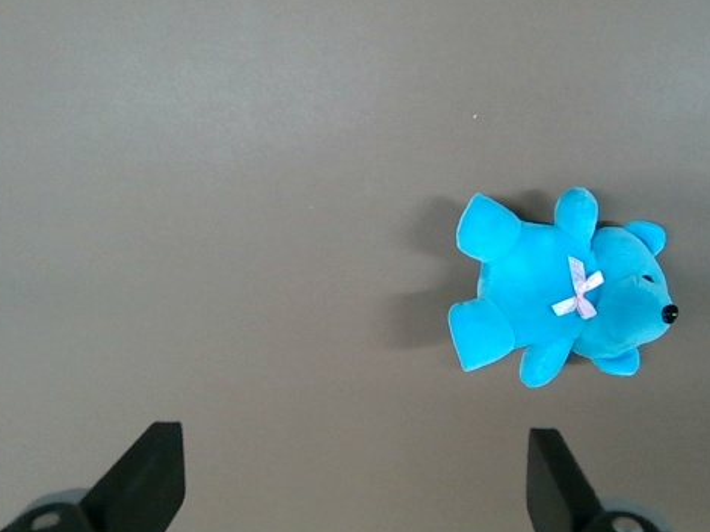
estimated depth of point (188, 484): 630 mm
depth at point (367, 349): 576 mm
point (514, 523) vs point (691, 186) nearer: point (691, 186)
